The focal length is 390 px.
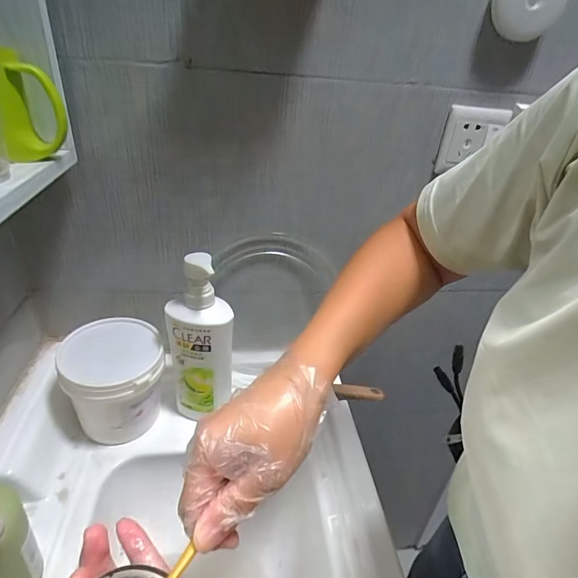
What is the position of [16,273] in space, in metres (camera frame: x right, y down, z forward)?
(-0.374, -0.022, 0.538)

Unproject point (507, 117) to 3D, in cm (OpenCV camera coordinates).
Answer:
(29.1, -22.8, 52.2)

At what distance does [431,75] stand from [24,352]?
2.223 ft

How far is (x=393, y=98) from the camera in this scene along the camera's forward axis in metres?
0.49

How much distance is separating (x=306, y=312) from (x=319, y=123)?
0.923 ft

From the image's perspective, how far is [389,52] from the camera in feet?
1.54

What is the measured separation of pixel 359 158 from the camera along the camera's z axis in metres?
0.53

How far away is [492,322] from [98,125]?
44.9 cm

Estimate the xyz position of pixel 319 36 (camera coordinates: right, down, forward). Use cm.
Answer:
(3.5, -29.6, 46.1)

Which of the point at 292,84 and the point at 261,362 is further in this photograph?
the point at 261,362

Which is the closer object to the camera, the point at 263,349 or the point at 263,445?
the point at 263,445

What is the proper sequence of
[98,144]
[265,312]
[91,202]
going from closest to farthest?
[98,144] < [91,202] < [265,312]

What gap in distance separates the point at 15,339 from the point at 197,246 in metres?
0.30

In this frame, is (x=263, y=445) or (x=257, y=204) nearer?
(x=263, y=445)

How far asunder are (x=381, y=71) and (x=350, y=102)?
5.0 cm

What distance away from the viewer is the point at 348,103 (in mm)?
489

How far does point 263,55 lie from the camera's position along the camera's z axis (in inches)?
22.74

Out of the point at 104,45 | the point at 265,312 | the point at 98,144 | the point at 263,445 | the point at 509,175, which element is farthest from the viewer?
the point at 265,312

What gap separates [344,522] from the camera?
44.1 cm

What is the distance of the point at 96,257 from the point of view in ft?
1.83

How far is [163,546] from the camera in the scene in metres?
0.52

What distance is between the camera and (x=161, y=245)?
550mm

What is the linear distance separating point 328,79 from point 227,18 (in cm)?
12.9
